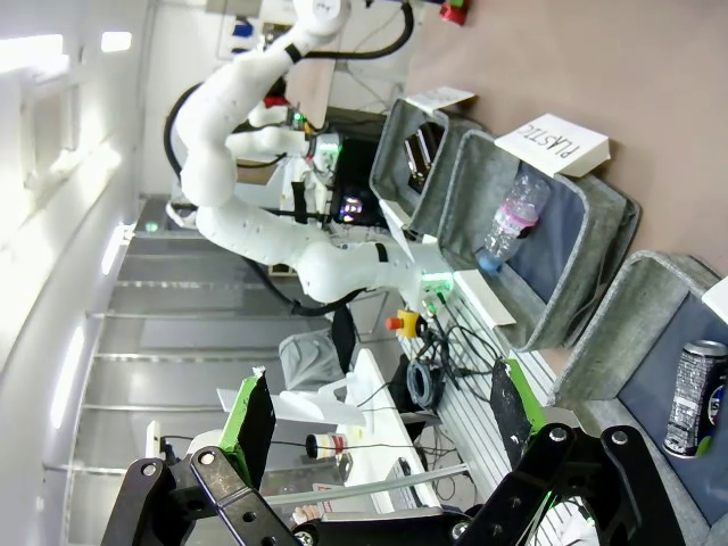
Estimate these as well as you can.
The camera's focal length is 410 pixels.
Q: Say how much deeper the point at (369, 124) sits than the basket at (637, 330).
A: 1.77 m.
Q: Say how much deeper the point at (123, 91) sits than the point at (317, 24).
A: 2.89 m.
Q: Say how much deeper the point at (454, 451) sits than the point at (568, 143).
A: 0.58 m.
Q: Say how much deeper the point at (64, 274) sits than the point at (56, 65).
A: 0.66 m.
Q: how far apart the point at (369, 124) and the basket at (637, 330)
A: 2.01 m.
